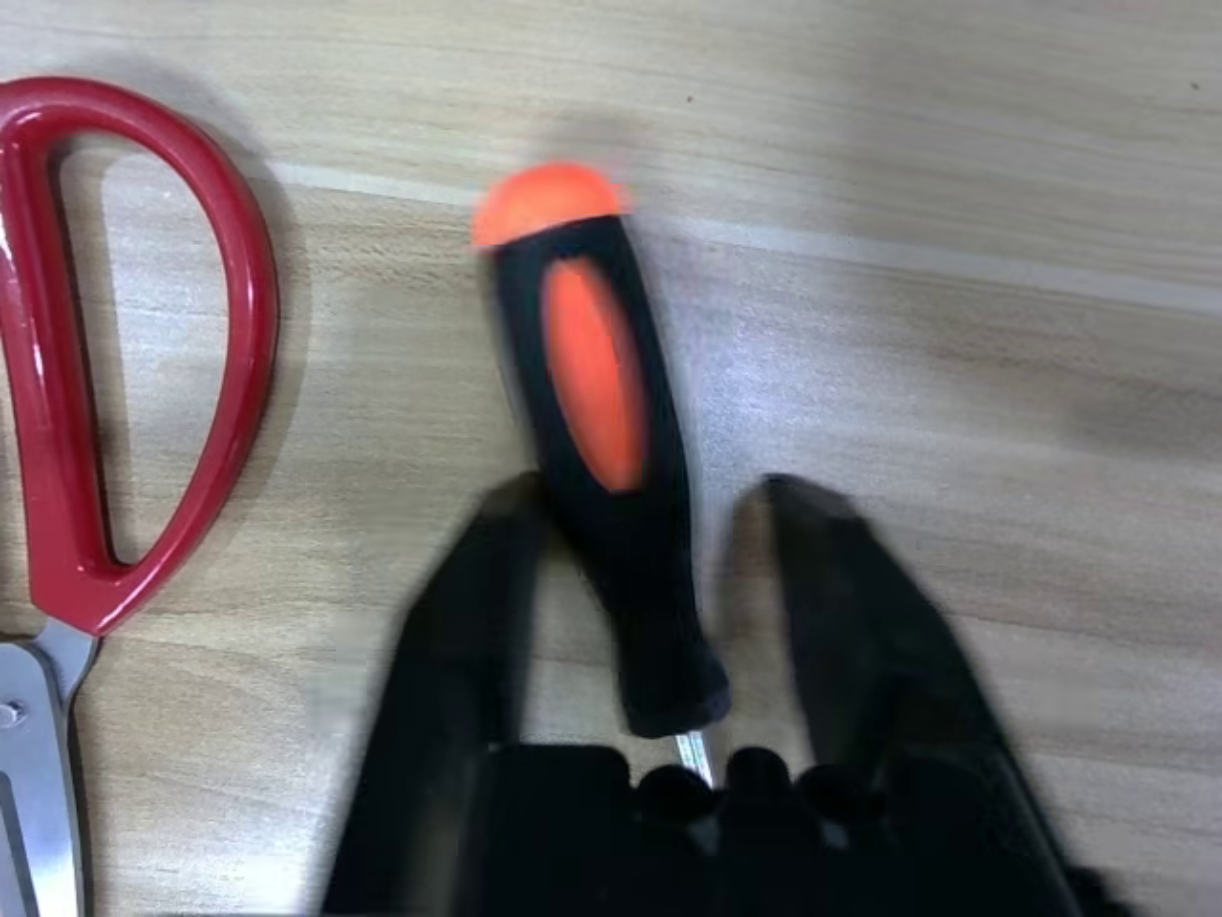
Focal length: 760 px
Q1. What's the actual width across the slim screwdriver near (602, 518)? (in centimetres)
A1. About 2.0 cm

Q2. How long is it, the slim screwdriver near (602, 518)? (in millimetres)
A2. About 82 mm

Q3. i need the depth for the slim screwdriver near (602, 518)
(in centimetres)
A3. About 10.4 cm

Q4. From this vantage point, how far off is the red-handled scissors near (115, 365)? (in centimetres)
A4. About 11.9 cm

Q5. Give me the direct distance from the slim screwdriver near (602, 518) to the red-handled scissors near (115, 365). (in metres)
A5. About 0.082 m

